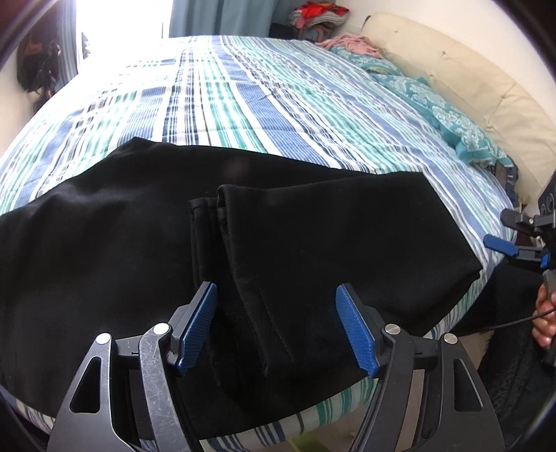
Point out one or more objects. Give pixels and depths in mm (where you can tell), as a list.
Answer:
- bed (278,115): 315 mm
- cream headboard (451,66)

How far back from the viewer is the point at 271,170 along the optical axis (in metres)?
0.182

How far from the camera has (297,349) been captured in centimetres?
10.5

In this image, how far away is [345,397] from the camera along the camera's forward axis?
4.03 inches

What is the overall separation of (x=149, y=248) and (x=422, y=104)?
92.8cm

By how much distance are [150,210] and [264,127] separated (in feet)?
0.674

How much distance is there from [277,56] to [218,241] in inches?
35.86

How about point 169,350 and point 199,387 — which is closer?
point 169,350

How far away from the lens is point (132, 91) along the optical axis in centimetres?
31.4

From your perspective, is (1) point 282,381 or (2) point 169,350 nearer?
(2) point 169,350

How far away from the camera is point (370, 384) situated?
0.360 feet

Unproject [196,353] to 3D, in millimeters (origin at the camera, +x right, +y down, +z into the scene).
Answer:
(-32, 49, 72)

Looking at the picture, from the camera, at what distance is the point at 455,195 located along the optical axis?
300 mm

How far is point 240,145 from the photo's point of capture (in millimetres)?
239

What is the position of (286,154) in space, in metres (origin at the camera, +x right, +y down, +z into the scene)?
(0.014, -0.092, 0.246)

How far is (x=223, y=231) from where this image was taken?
0.136m

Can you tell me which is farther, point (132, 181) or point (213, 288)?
point (132, 181)

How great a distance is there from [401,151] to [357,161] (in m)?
0.165
